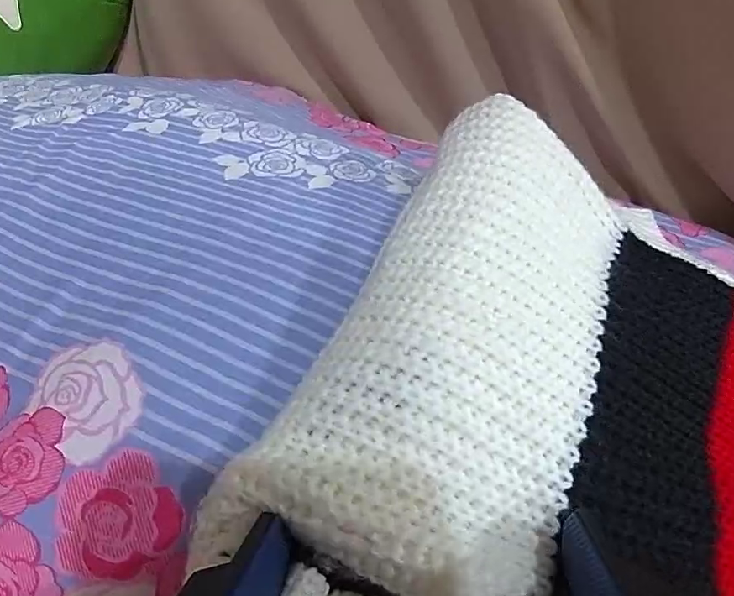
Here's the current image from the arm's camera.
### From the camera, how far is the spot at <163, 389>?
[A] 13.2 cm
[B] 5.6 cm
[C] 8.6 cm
[A] 13.2 cm

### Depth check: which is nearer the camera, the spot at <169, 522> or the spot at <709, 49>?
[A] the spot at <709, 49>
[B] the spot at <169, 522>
[B] the spot at <169, 522>

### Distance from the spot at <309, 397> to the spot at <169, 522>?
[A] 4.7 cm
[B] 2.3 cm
[A] 4.7 cm

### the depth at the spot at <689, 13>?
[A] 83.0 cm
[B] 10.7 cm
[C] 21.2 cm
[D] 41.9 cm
[C] 21.2 cm

